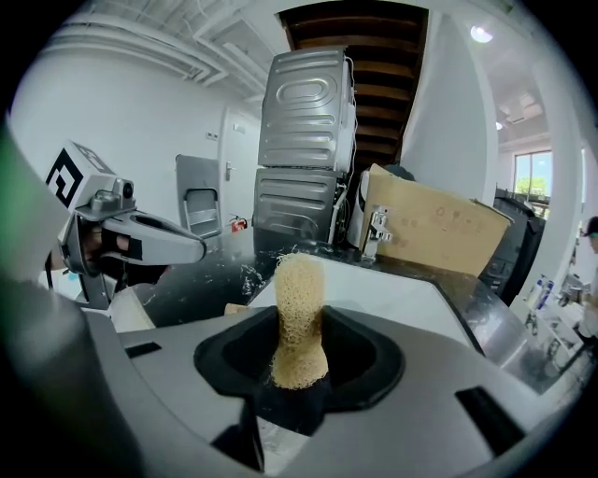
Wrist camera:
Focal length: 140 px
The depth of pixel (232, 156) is 2.150 m.
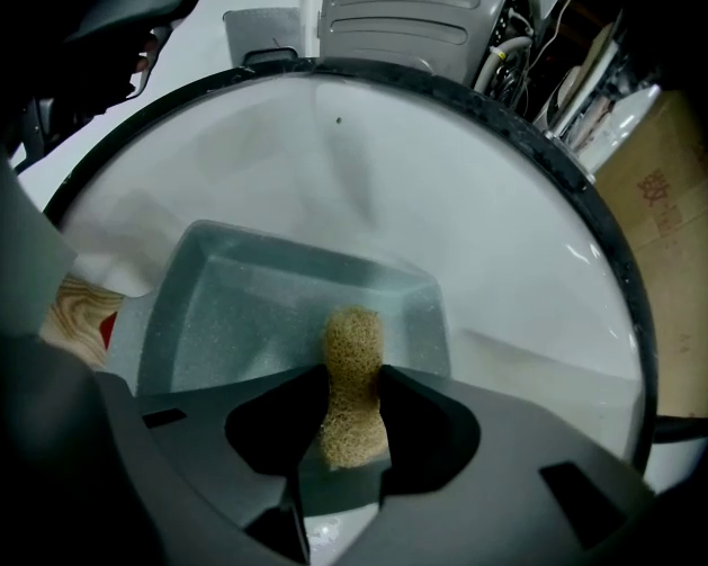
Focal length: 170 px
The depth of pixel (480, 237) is 0.105 m.
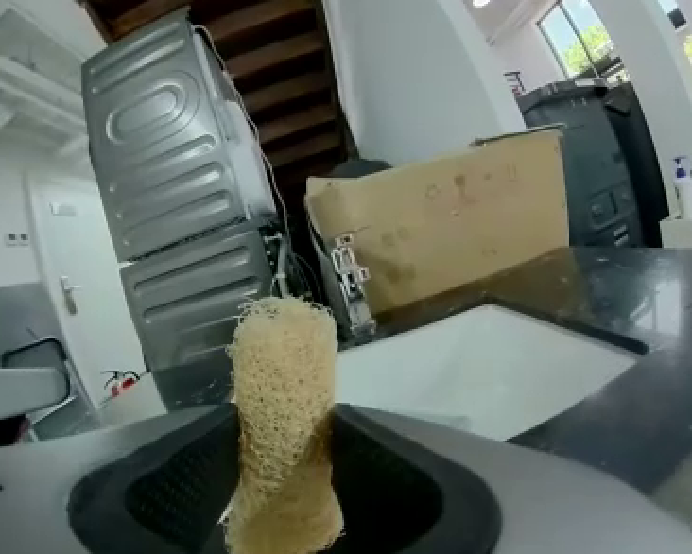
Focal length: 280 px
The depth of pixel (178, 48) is 0.685 m.
